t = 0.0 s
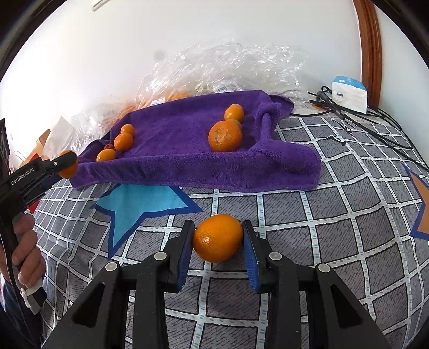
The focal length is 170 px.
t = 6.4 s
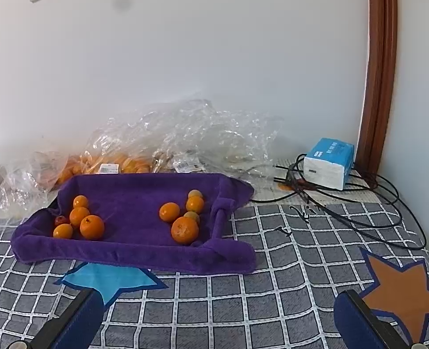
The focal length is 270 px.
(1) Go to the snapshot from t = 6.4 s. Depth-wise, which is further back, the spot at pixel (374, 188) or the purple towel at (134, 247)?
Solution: the spot at pixel (374, 188)
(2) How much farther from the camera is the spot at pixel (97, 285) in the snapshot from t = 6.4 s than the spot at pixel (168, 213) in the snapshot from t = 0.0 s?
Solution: 6.8 in
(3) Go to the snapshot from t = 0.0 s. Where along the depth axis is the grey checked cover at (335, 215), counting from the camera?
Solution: 4.6 in
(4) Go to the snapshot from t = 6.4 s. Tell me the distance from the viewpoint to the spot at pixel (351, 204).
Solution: 18.7 in
